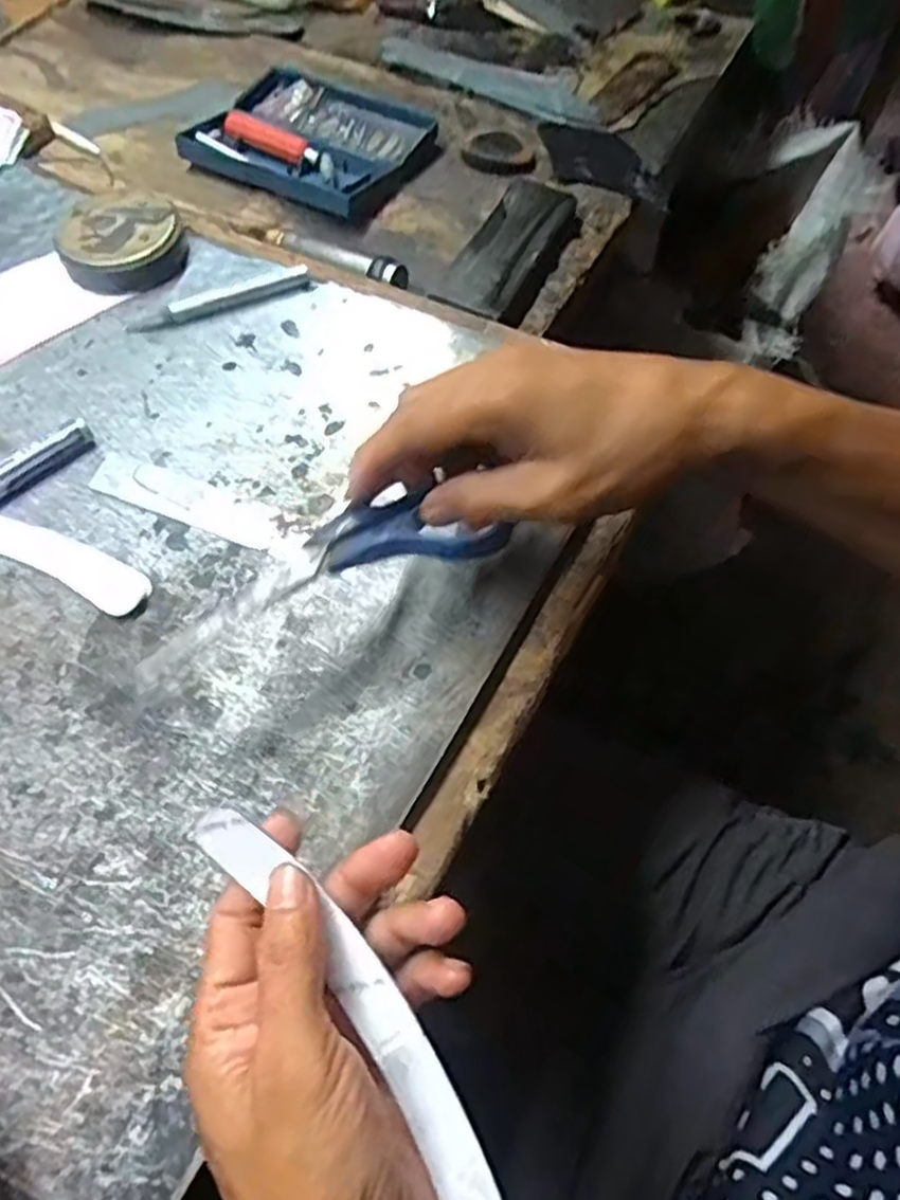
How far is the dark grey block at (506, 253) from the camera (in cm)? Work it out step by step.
Edges: (550, 185), (472, 313)
Physical size ≈ 10.3 cm
Apparent size = √((550 − 472)² + (313 − 185)²) = 150 px
Focal length ≈ 790 px
Distance from the camera = focal length × physical size ÷ apparent size = 790 × 10.3 ÷ 150 = 54.2 cm
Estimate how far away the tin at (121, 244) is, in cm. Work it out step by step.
Edges: (54, 244), (188, 244)
Physical size ≈ 8.5 cm
Apparent size = 188 − 54 = 134 px
Distance from the camera = focal length × physical size ÷ apparent size = 790 × 8.5 ÷ 134 = 50.1 cm
